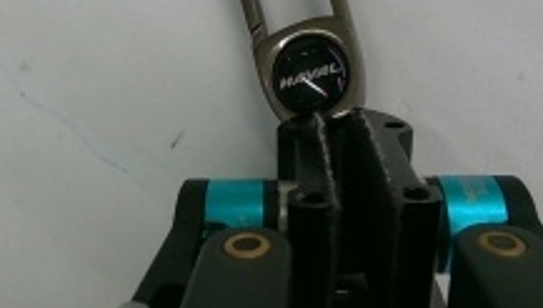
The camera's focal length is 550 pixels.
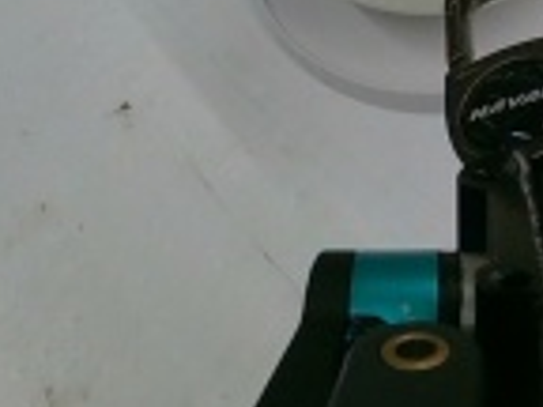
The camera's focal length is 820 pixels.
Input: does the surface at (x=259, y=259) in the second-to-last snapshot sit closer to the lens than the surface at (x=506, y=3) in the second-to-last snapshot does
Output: Yep.
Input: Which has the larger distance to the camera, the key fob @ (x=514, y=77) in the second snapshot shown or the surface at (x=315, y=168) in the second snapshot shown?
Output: The surface at (x=315, y=168) in the second snapshot shown.
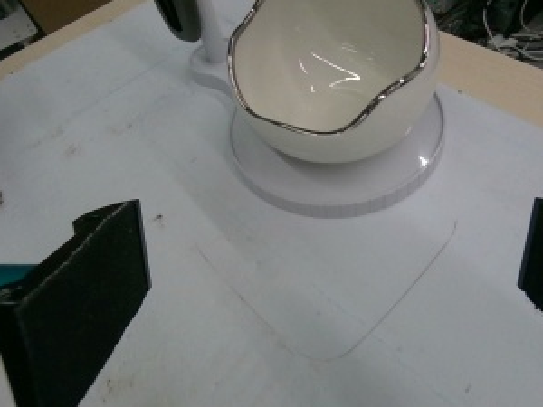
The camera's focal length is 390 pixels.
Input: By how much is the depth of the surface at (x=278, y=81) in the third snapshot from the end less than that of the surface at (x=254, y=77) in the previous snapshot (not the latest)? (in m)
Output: 0.247 m.
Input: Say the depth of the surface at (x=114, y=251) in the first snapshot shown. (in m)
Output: 0.115 m.
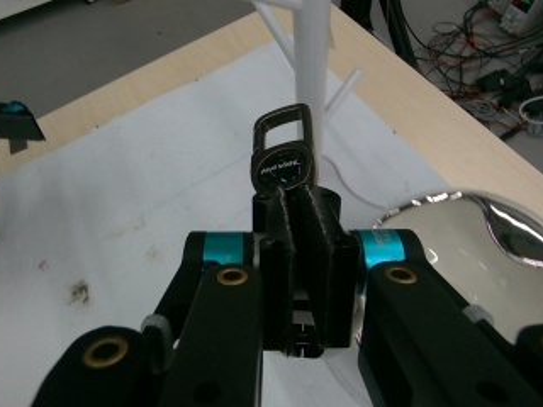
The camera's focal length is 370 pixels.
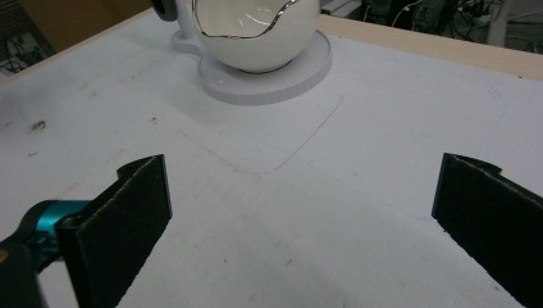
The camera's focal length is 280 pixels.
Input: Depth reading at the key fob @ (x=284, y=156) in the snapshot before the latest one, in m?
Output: 0.134 m.
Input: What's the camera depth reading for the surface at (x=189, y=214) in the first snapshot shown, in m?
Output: 0.086 m.
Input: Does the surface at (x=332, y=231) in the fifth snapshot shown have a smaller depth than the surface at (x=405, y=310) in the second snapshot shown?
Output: Nope.
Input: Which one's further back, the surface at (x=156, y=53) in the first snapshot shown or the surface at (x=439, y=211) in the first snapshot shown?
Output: The surface at (x=156, y=53) in the first snapshot shown.
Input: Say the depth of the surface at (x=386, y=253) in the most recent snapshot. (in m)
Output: 0.180 m.
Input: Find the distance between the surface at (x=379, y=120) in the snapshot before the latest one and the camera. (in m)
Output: 0.384 m.
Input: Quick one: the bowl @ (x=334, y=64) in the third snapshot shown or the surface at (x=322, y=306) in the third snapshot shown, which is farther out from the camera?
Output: The bowl @ (x=334, y=64) in the third snapshot shown.
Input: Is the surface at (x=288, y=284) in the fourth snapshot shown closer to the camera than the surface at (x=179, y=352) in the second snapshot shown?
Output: Yep.
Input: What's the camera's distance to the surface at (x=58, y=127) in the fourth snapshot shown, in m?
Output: 0.443 m.
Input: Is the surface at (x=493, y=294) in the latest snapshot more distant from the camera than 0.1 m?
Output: Yep.
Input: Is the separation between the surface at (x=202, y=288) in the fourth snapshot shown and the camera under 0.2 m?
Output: Yep.
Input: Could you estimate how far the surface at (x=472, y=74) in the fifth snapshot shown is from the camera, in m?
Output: 0.285 m.
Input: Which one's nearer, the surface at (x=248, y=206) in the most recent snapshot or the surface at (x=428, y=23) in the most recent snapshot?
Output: The surface at (x=248, y=206) in the most recent snapshot.
